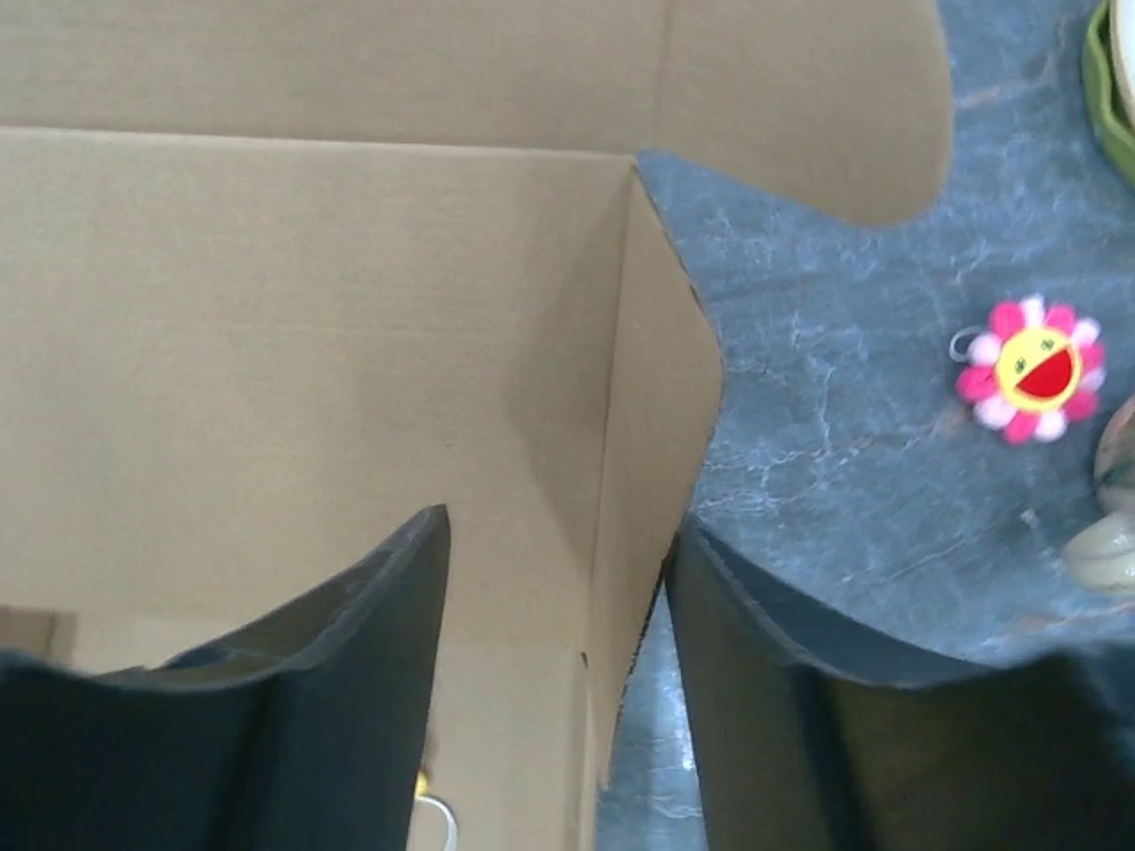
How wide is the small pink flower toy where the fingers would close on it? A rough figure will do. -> 0.06 m.
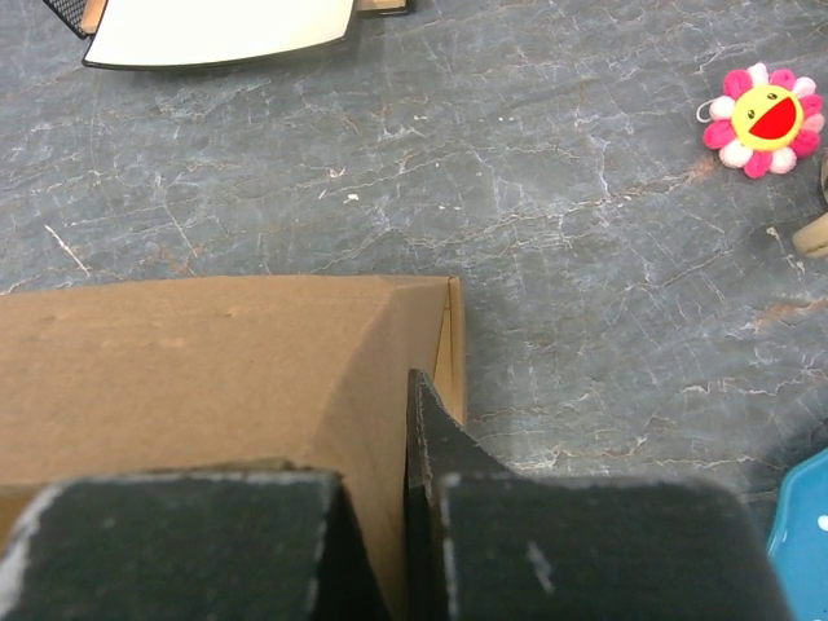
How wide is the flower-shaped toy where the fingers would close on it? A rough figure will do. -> 0.06 m.
